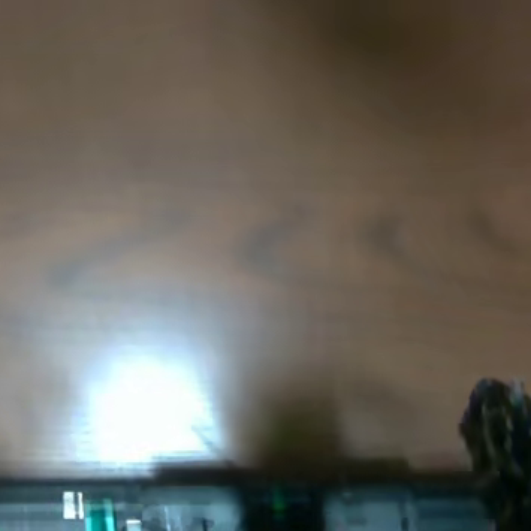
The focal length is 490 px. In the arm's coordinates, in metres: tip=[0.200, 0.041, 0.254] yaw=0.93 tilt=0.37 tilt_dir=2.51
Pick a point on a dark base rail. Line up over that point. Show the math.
Dark base rail: at (205, 476)
Spot straight below the gripper: (210, 285)
Offset right in the picture ≈ -0.002 m
Offset up in the picture ≈ -0.149 m
Picture right, in the arm's axes = (cos(yaw), sin(yaw)) = (cos(0.93), sin(0.93)) = (0.598, 0.802)
Picture up, in the arm's axes = (-sin(yaw), cos(yaw)) = (-0.802, 0.598)
Move = offset right * picture right + offset up * picture up = -0.002 * (0.598, 0.802) + (-0.149) * (-0.802, 0.598) = (0.118, -0.091) m
Goal = tip + move = (0.200, 0.041) + (0.118, -0.091) = (0.318, -0.050) m
Distance to move = sqrt(0.118^2 + (-0.091)^2) = 0.149 m
Already lined up (within 0.02 m)? 0.149 >= 0.02, so no
